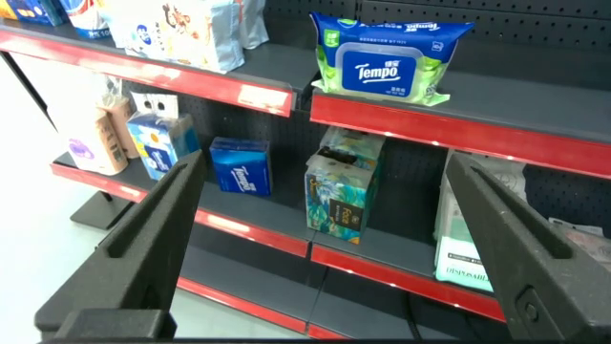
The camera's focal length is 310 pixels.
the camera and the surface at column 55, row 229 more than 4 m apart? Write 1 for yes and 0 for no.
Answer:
0
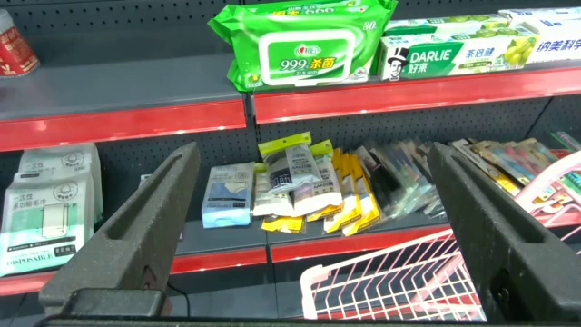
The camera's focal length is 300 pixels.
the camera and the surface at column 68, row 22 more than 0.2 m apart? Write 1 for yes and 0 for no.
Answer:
1
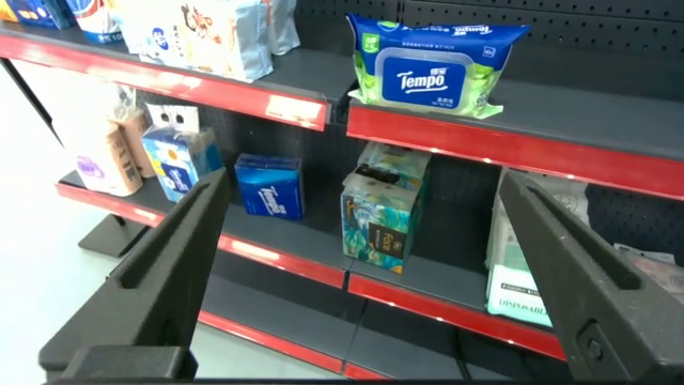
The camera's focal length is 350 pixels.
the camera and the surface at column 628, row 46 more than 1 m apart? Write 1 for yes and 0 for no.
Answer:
0
